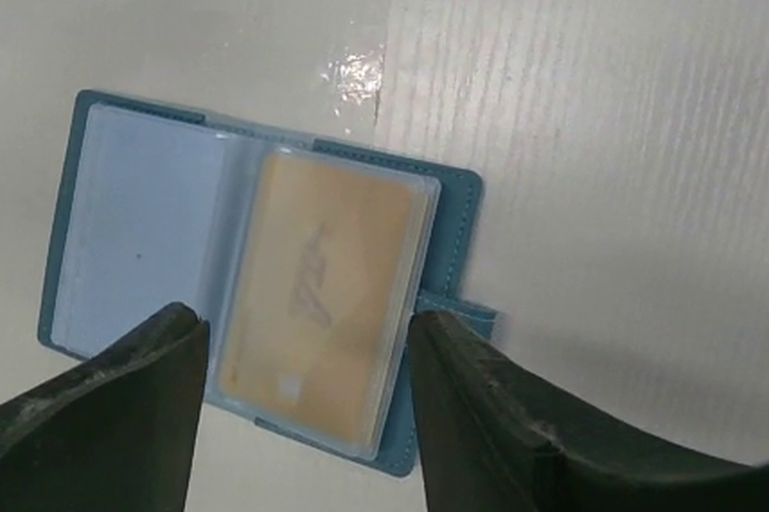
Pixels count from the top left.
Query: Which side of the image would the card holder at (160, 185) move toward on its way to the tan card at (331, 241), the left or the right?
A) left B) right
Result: B
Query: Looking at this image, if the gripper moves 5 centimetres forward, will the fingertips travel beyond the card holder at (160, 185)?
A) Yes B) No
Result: B
